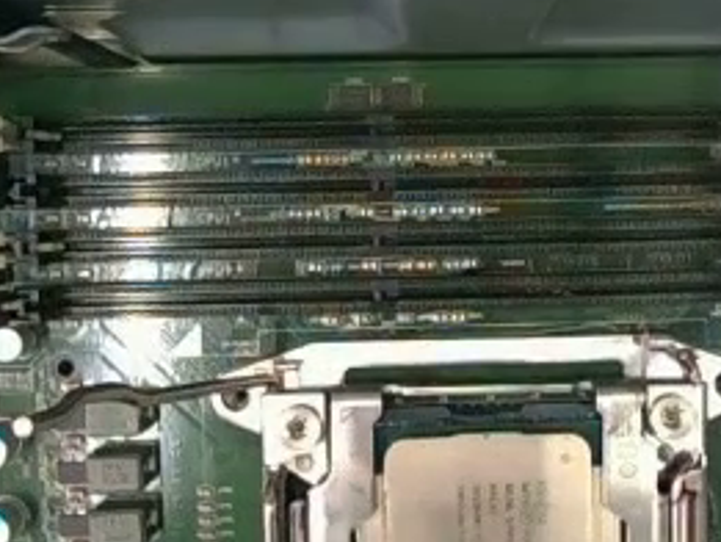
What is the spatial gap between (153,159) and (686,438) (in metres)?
0.11

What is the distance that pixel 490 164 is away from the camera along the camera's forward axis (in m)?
0.21

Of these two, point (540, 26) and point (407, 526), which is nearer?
point (540, 26)

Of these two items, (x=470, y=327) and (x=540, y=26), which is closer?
(x=540, y=26)

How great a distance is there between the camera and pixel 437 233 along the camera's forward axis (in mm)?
208

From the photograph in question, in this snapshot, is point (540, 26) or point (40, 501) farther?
point (40, 501)

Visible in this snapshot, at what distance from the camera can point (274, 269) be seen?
0.21 meters

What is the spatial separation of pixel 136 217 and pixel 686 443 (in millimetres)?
112

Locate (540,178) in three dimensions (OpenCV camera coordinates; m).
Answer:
(0.034, -0.018, 0.206)

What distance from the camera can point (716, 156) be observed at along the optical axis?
202mm

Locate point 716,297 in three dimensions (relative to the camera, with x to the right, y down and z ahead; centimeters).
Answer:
(6.9, 0.5, 20.6)

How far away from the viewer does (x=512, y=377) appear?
208 millimetres

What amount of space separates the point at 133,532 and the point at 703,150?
12.9 centimetres

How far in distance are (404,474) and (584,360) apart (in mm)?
40

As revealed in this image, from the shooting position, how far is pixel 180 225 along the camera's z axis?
8.32 inches

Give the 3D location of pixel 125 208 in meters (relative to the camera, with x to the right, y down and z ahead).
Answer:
(-0.044, -0.012, 0.211)

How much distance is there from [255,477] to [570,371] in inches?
2.51

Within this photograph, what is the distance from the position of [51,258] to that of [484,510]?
9.3 centimetres

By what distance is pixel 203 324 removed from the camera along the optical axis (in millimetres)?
214

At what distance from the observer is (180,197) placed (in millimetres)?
211

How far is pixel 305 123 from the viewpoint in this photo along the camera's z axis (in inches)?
8.20
